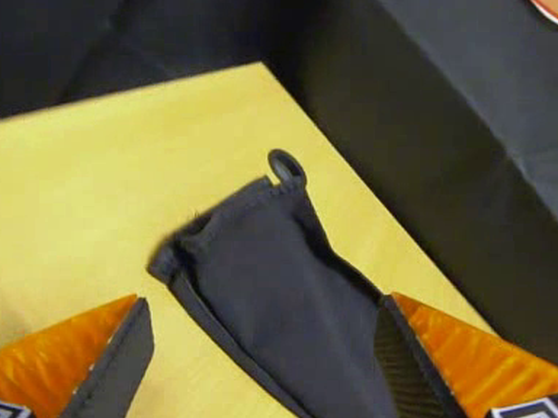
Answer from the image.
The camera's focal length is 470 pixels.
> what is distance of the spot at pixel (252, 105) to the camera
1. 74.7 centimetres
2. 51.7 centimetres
2
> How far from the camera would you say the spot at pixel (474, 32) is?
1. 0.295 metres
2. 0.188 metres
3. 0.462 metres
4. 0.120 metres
3
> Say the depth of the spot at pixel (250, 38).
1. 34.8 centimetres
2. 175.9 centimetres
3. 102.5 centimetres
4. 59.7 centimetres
4
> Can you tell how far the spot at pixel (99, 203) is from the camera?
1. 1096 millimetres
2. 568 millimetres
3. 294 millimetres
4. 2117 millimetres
3
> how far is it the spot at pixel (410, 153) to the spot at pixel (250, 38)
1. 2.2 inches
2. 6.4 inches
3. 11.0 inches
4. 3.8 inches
3
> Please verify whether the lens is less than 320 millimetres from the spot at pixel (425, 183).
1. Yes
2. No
2
